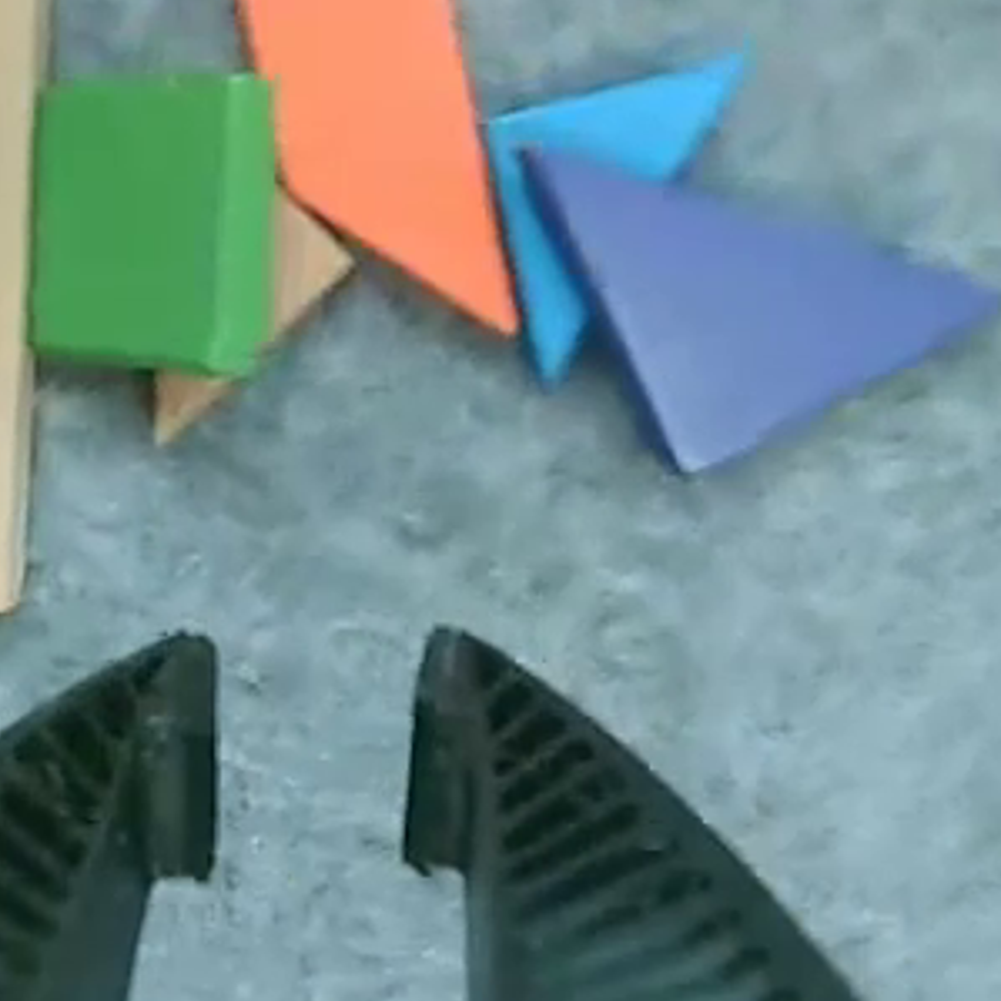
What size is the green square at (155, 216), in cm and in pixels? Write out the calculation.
True size ~ 3.6 cm
Opposite edges: (152, 365), (159, 73)
Apparent size = sqrt((159 - 152)**2 + (365 - 73)**2) = 292 px
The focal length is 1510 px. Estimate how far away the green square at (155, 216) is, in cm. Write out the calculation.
Distance from the camera = focal length * true size / apparent size = 1510 * 3.6 / 292 = 18.6 cm
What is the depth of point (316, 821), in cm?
20.8
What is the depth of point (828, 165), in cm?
20.1
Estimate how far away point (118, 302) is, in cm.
18.9
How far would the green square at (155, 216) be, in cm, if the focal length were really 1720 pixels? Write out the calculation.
Distance from the camera = focal length * true size / apparent size = 1720 * 3.6 / 292 = 21.2 cm
